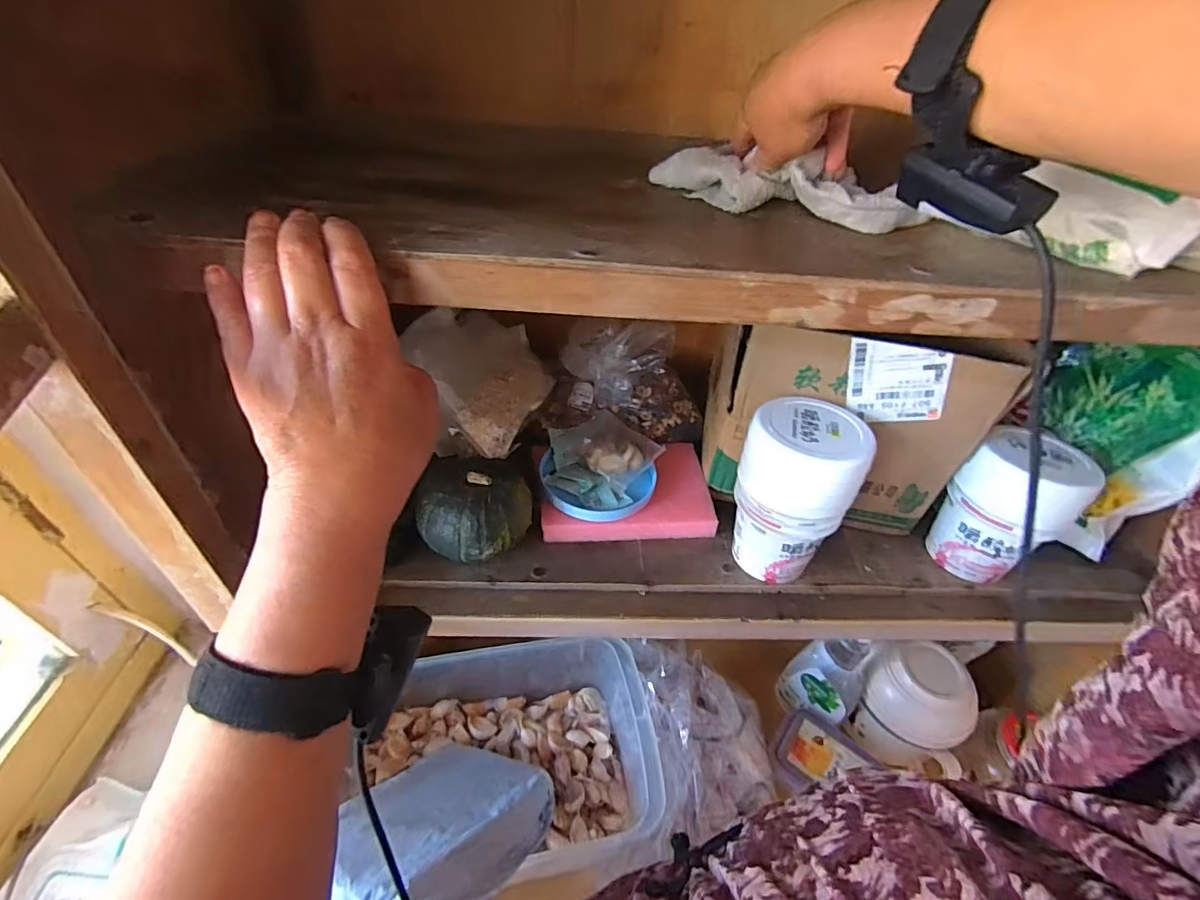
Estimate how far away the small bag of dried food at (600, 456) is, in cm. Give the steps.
Endpoints: (549, 429), (629, 482)
Real size ~ 10.6 cm
Size in pixels = sqrt((629 - 549)**2 + (482 - 429)**2) = 96 px
Focal length ~ 510 px
Depth = focal length * real size / size in pixels = 510 * 10.6 / 96 = 56.3 cm
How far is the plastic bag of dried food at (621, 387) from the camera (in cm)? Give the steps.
Endpoints: (541, 416), (701, 416)
Real size ~ 18.8 cm
Size in pixels = 701 - 541 = 160 px
Depth = focal length * real size / size in pixels = 510 * 18.8 / 160 = 59.9 cm
